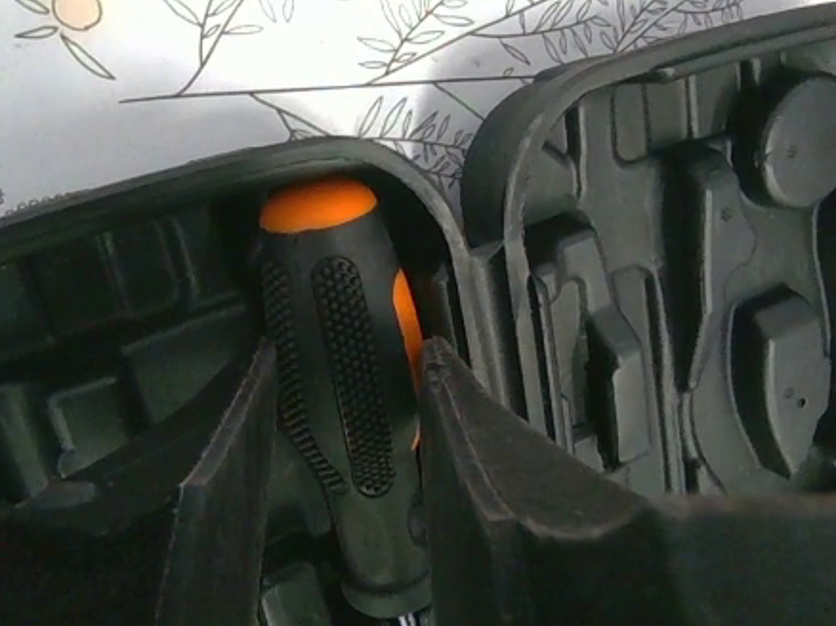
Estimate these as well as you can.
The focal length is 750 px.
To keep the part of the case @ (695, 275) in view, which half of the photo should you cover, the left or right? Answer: Left
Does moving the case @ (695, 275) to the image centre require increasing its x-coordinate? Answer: No
